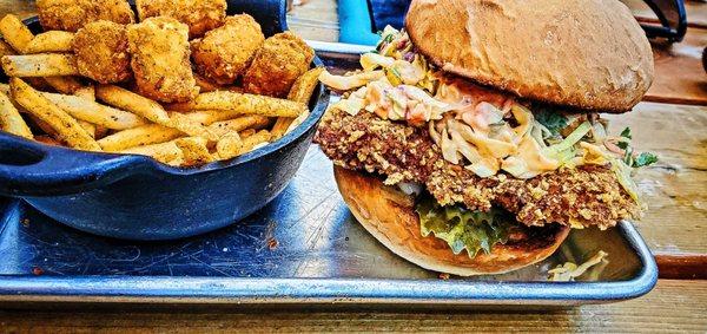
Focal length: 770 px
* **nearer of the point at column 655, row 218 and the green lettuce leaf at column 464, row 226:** the green lettuce leaf at column 464, row 226
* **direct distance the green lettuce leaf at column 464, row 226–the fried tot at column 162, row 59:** 161 mm
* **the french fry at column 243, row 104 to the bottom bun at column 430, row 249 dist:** 115 mm
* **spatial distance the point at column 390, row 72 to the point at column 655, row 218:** 199 mm
